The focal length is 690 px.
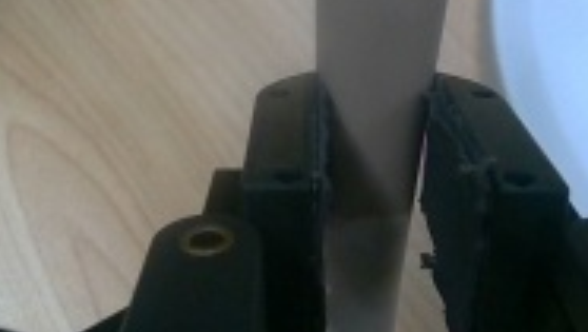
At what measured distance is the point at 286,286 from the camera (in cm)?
7.9

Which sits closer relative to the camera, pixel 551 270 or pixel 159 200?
pixel 551 270

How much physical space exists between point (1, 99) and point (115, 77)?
0.033 m

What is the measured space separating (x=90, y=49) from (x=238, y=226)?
0.150 m

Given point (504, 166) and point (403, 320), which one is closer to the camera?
point (504, 166)

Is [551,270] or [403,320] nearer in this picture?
[551,270]

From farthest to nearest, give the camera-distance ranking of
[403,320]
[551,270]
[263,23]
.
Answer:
1. [263,23]
2. [403,320]
3. [551,270]

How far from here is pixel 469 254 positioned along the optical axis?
7.9cm

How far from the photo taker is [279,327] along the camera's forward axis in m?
0.081

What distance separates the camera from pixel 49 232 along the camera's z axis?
0.189m

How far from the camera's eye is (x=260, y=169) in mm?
78

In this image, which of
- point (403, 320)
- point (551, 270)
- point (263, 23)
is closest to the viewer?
point (551, 270)

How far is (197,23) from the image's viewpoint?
211mm

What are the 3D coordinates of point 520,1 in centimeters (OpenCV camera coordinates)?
(6.9, -5.0, 20.4)

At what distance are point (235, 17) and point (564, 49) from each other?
0.100 metres

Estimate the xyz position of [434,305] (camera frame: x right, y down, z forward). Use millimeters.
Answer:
(38, 37, 186)

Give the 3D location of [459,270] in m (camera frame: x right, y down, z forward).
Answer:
(0.020, 0.012, 0.083)

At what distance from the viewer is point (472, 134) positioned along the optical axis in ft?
0.275

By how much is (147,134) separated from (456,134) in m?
0.129

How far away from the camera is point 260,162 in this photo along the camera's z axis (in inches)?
3.12

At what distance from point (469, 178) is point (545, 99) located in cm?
12.9

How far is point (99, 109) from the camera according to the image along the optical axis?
0.201 m
